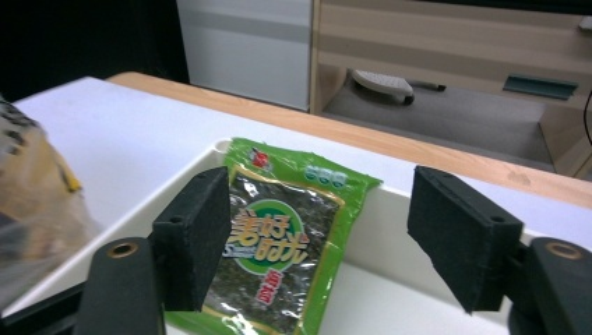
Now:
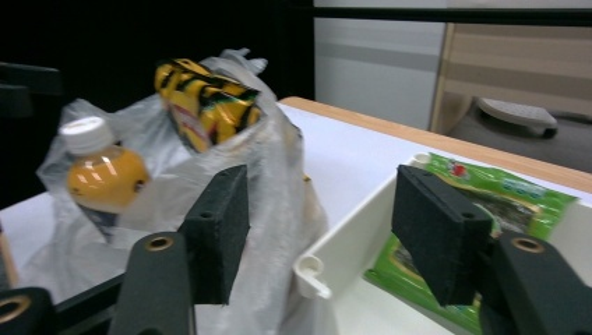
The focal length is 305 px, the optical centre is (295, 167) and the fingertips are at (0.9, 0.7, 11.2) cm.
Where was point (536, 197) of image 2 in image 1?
[339, 186]
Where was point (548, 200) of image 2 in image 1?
[349, 188]
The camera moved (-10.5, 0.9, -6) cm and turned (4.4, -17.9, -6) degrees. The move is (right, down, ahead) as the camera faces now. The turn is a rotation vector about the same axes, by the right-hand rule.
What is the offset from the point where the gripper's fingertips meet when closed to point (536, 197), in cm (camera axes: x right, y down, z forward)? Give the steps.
Match in image 1: (339, 186)
Lens distortion: small
Corrected for the turn = (339, 186) rotated by (-4.4, 17.9, 6) degrees = (441, 223)
Parallax in x = 441 - 536 = -95 px
Pixels from centre = 441 - 295 = 146 px
Depth = (focal length * move right - pixels from centre * move ahead) / parallax = (305 * (-10.5) - 146 * (-6)) / (-95) = (-3202.5 - (-876)) / (-95) = -2326.5 / (-95) = 24.5 cm
Right of the camera: about 19.7 cm
Down from the camera: about 2.5 cm
Offset = (right, down, depth) - fingertips = (19.7, 2.5, 24.5) - (0.9, 0.7, 11.2) = (18.8, 1.8, 13.3) cm
Between the fingers? no
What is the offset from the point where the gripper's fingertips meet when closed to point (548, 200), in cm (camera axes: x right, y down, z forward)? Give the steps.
Match in image 1: (349, 188)
Lens distortion: small
Corrected for the turn = (349, 188) rotated by (-4.4, 17.9, 6) degrees = (453, 227)
Parallax in x = 453 - 548 = -95 px
Pixels from centre = 453 - 295 = 158 px
Depth = (focal length * move right - pixels from centre * move ahead) / parallax = (305 * (-10.5) - 158 * (-6)) / (-95) = (-3202.5 - (-948)) / (-95) = -2254.5 / (-95) = 23.7 cm
Right of the camera: about 19.9 cm
Down from the camera: about 2.6 cm
Offset = (right, down, depth) - fingertips = (19.9, 2.6, 23.7) - (0.9, 0.7, 11.2) = (19.0, 1.9, 12.5) cm
Between the fingers? no
